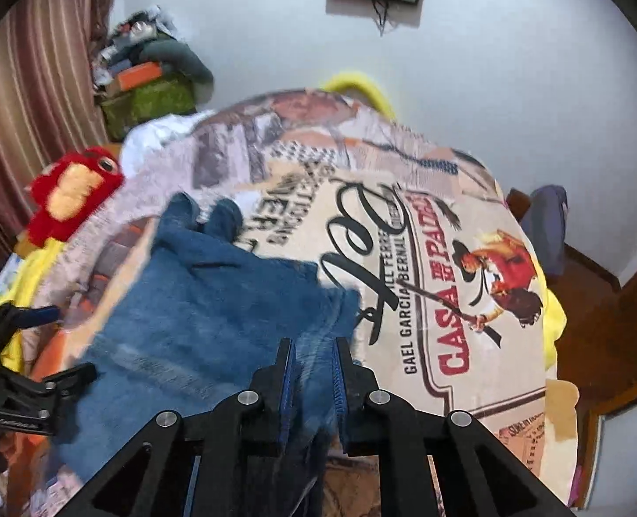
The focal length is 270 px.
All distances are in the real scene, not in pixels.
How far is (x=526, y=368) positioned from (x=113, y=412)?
1.297 ft

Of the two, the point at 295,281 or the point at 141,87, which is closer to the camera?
the point at 295,281

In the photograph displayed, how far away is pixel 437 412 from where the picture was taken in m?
0.203

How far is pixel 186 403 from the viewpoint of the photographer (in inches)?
5.71

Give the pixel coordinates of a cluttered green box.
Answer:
(149, 97)

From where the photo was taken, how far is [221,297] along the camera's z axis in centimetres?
19.4

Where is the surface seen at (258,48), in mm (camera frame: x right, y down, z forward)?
(-310, -1124, 1090)

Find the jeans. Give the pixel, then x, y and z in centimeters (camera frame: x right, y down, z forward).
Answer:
(206, 312), at (-8.6, 4.1, 19.2)

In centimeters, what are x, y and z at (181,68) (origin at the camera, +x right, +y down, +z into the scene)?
(-75.9, -109.3, 109.6)

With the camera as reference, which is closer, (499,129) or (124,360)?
(124,360)

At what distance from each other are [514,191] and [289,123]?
0.626 metres

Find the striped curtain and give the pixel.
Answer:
(16, 124)

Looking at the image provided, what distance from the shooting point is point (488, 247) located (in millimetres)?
335

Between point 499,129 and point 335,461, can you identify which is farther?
point 499,129

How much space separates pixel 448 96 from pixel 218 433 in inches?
53.90

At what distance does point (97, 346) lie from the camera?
157 mm

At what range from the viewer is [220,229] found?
0.904 feet

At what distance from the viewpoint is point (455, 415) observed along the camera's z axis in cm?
6.0

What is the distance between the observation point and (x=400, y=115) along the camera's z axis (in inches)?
45.11

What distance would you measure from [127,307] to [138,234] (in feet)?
0.649
